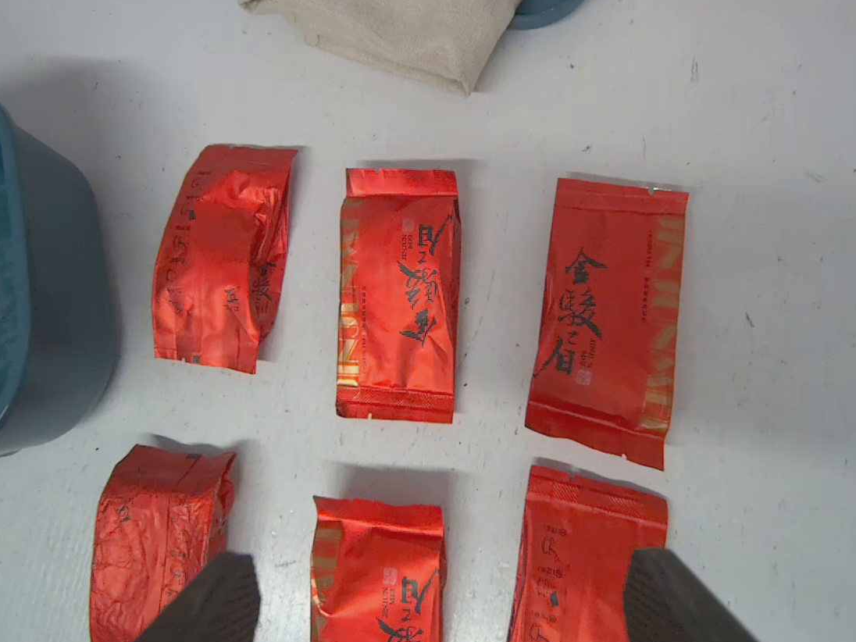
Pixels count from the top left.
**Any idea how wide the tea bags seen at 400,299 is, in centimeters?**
roughly 5.2 centimeters

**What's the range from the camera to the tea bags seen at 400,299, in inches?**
roughly 8.9 inches

